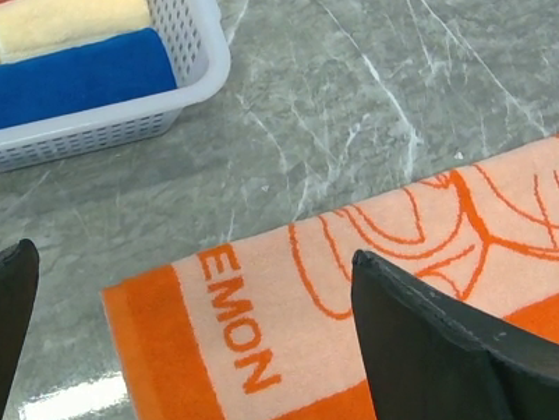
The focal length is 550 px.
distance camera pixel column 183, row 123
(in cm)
45.8 cm
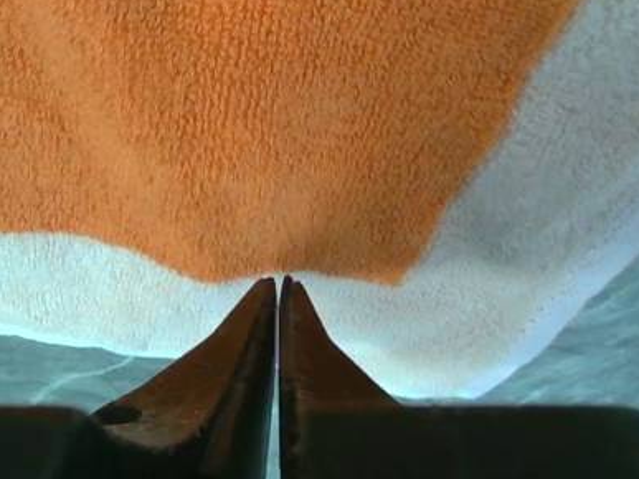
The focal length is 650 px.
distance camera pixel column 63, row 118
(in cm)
12.1 cm
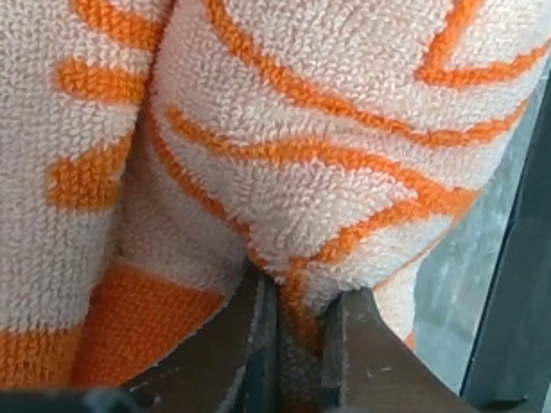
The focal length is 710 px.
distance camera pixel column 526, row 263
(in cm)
34.9 cm
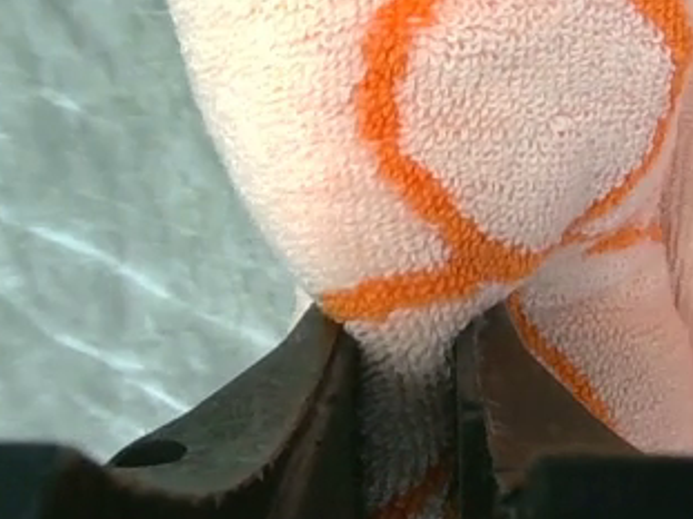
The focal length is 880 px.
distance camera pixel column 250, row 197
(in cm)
11.7 cm
